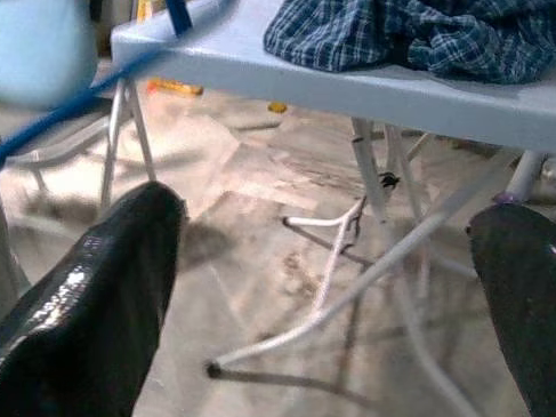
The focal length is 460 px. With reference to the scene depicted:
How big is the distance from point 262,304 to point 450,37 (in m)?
0.854

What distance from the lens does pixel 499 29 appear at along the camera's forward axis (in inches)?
18.11

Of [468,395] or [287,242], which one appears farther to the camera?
[287,242]

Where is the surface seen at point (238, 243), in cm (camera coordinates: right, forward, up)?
(-11.3, 132.3, -10.0)

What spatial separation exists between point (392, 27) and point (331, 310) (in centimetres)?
57.0

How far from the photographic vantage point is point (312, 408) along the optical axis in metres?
0.940

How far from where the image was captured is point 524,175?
97.8 centimetres

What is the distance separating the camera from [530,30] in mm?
456

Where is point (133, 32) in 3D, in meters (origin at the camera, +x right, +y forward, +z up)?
(-0.161, 0.514, 0.195)

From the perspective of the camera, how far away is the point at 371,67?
0.459 metres

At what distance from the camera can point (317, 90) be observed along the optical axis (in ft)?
1.523

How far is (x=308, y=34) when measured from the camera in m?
0.470

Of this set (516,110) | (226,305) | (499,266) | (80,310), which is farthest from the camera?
(226,305)

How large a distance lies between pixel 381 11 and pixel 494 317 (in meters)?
0.415

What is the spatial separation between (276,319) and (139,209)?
1065 millimetres

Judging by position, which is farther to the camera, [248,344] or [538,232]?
[248,344]

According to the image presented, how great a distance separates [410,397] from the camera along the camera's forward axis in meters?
0.981

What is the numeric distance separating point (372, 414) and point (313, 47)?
30.32 inches

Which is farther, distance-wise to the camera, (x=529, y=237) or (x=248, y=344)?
(x=248, y=344)

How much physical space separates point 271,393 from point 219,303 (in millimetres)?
267

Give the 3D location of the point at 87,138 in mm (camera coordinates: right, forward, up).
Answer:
(-412, 1011, 151)

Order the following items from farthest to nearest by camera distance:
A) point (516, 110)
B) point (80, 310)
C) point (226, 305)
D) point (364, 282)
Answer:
point (226, 305), point (364, 282), point (516, 110), point (80, 310)

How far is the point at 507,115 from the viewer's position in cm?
42.1
